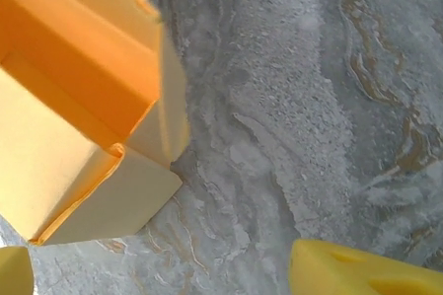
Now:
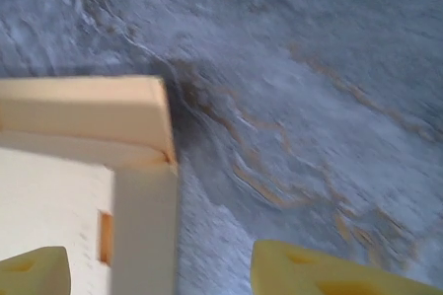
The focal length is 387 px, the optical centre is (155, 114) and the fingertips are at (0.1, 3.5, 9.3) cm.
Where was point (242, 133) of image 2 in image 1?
[372, 46]
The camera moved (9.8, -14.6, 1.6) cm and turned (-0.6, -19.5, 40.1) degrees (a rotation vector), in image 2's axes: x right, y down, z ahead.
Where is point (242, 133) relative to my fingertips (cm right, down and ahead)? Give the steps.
Match in image 1: (372, 46)
Lens distortion: small
Without the rotation = (372, 46) rotated by (0.6, 19.5, -40.1) degrees = (445, -185)
Disparity in y = -185 - 133 = -318 px
Pixels from centre = -185 - 114 = -299 px
Depth = (focal length · move down - pixels from centre · move ahead) / disparity = (387 · (-14.6) - (-299) · 1.6) / (-318) = (-5650.2 - (-478.4)) / (-318) = -5171.8 / (-318) = 16.3 cm
Right of the camera = (x - centre x) · depth / focal length = (242 - 155) · 16.3 / 387 = 3.7 cm
Down from the camera = (y - centre y) · depth / focal length = (133 - 114) · 16.3 / 387 = 0.8 cm
Offset = (right, down, depth) - fingertips = (3.7, 0.8, 16.3) - (0.1, 3.5, 9.3) = (3.6, -2.7, 7.0) cm
If I closed now, would that point be between the fingertips? no
